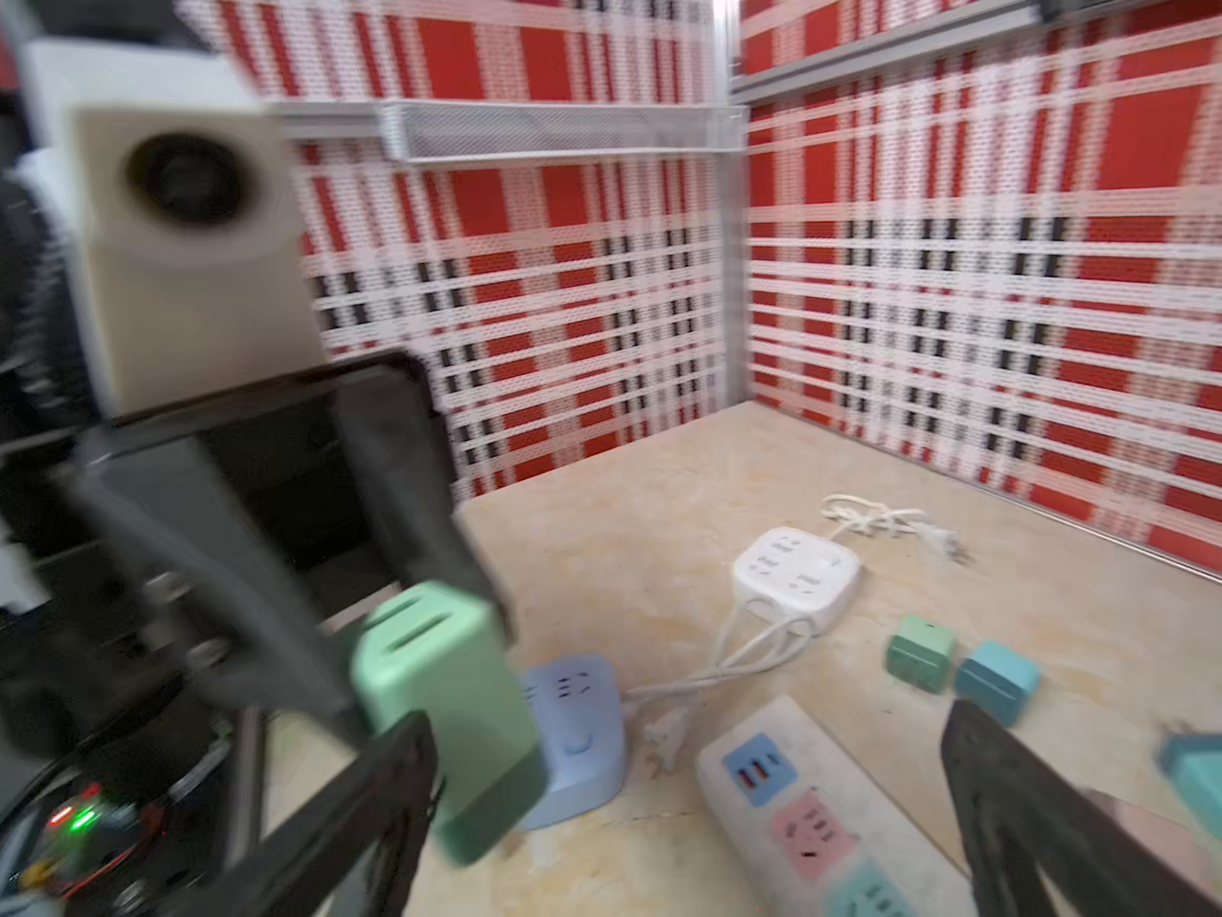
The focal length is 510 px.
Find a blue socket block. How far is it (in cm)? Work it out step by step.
Position in the image: (758, 766)
Opposite edges: (738, 786), (781, 752)
Span in pixels = sqrt((781 - 738)**2 + (786 - 752)**2) = 55 px
Physical span ~ 3.2 cm
Depth = focal length * physical span / span in pixels = 510 * 3.2 / 55 = 29.7 cm
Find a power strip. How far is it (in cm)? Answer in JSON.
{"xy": [834, 854], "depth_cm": 26.5}
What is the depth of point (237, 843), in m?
0.316
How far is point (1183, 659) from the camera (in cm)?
38.6
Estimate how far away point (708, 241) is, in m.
0.868
